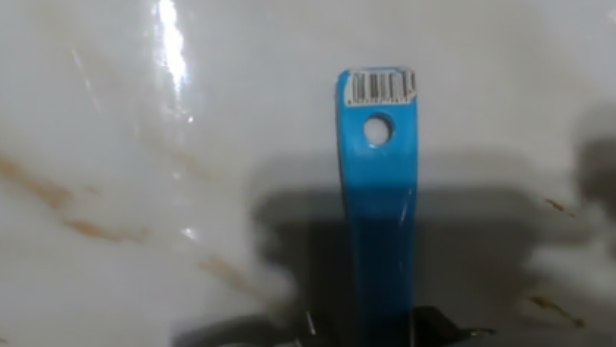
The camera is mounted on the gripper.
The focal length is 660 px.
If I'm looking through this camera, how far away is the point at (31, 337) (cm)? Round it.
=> 22
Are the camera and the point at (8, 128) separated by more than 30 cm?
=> No
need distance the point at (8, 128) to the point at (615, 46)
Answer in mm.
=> 204
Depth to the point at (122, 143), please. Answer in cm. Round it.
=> 22
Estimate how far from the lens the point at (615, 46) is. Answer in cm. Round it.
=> 23
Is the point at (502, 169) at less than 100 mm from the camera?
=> No
